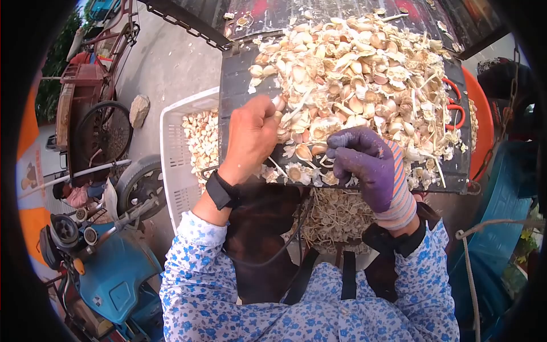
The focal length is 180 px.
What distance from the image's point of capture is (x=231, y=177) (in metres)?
0.219

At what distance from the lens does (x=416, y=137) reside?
222 mm

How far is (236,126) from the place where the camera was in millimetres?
214

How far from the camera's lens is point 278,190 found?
1.634 feet

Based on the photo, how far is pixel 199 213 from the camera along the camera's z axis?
0.215 meters

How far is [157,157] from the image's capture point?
2.149 ft

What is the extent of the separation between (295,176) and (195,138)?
51.3 cm

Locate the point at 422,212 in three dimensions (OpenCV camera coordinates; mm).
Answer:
(305, 84, 289)

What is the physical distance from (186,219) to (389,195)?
25.8 cm

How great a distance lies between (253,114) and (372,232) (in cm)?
24.5

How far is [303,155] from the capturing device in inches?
10.93

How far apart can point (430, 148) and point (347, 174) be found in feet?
0.555

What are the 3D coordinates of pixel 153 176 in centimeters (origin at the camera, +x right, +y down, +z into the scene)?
(-68.2, 1.2, 73.0)

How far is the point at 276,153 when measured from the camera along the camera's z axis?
30.3cm

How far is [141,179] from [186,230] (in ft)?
2.324

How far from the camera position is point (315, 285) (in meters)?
0.321

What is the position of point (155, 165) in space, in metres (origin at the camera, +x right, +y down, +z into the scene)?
(-0.610, -0.041, 0.668)

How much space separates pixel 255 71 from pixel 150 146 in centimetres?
110.9
